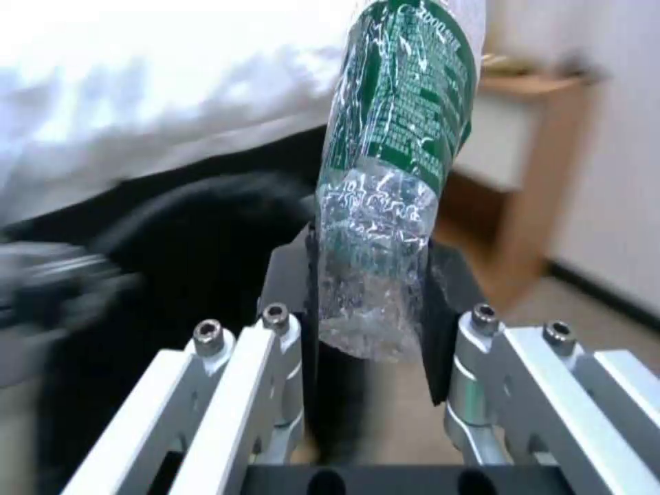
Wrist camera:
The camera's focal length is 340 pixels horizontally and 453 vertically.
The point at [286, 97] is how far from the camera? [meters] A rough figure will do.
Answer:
0.76 meters.
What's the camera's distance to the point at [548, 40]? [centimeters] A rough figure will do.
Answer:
91 centimeters.
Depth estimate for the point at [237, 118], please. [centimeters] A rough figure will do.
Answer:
71 centimeters.
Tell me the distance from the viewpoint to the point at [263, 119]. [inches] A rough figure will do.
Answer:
30 inches.
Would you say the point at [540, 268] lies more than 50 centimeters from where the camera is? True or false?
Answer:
True.
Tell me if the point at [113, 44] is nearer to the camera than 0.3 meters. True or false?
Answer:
False.
